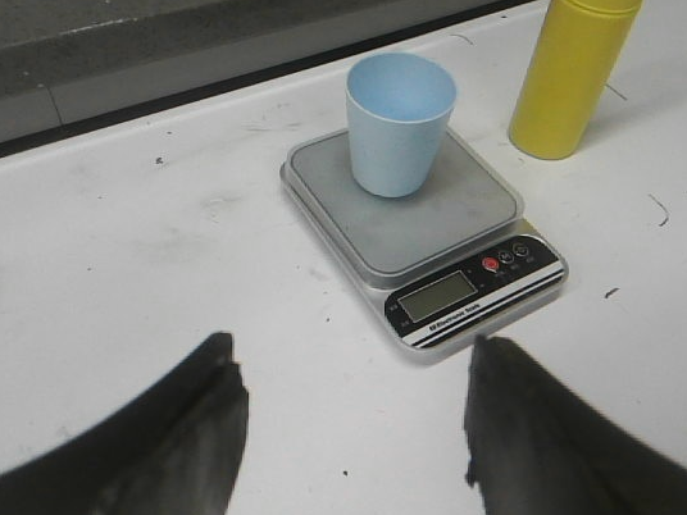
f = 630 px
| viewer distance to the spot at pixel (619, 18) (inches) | 17.4 |
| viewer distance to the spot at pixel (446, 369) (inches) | 16.4 |
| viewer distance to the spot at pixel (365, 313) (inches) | 17.4 |
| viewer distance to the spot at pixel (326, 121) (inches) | 22.5 |
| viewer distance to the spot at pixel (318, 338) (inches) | 16.8 |
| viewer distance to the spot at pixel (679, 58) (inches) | 26.2 |
